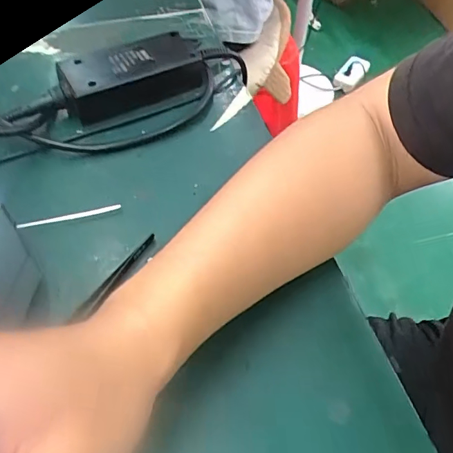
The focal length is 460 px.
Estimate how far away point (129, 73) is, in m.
0.387
